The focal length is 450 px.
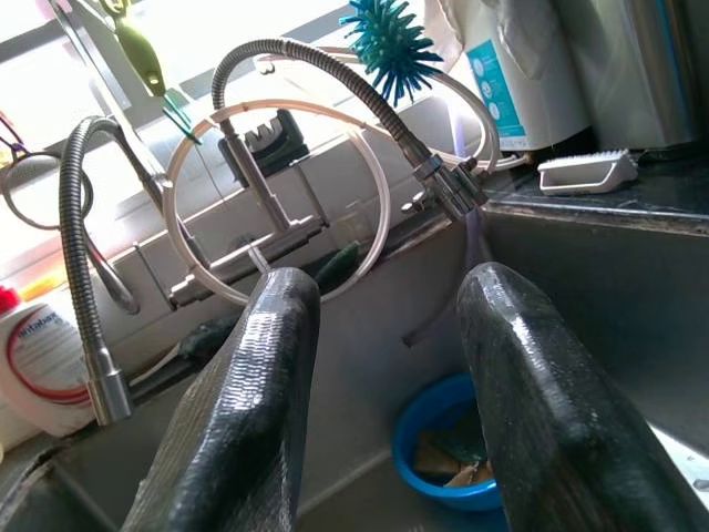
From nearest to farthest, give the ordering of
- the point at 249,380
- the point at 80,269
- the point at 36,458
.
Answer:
the point at 249,380
the point at 80,269
the point at 36,458

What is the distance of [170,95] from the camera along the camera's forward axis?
1.397ft

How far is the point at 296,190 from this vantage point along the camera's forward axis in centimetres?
49.4

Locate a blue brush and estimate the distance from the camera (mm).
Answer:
[390,40], 337 mm

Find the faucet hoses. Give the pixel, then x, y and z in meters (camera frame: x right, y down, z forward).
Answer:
[346,77], at (-0.009, -0.147, 0.334)

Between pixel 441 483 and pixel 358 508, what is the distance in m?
0.108

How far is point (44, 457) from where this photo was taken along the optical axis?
0.435 m

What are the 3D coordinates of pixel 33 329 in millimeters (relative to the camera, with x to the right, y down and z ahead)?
(-316, 58, 424)

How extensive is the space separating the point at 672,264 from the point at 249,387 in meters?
0.321

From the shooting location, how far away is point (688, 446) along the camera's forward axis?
0.368 metres

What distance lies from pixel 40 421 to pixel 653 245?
558 millimetres

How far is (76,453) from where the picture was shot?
0.440 m

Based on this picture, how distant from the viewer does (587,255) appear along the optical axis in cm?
35.9

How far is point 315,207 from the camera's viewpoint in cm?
49.2

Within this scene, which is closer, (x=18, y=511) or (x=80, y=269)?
(x=80, y=269)

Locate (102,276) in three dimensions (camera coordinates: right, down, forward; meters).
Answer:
(-0.284, 0.008, 0.485)

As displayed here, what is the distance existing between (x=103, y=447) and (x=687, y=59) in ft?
2.032

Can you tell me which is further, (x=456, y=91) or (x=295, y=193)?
(x=295, y=193)

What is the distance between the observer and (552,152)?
44.3 cm
